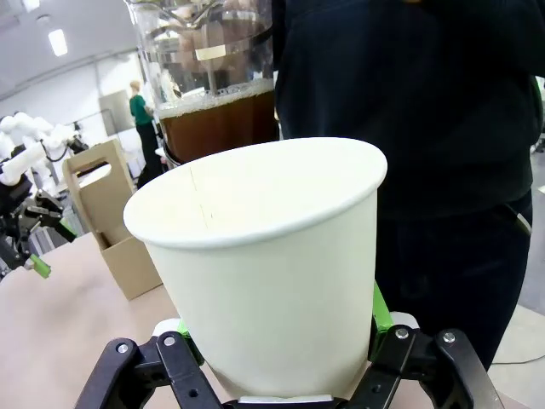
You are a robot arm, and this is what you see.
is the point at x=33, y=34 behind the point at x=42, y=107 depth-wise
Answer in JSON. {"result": false}
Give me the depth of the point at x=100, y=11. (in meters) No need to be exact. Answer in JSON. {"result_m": 2.9}
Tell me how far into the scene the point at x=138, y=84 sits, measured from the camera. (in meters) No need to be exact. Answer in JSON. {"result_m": 4.2}
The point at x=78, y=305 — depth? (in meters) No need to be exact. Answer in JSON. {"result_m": 0.4}
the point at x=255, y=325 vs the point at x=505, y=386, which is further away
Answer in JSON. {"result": "point at x=505, y=386"}
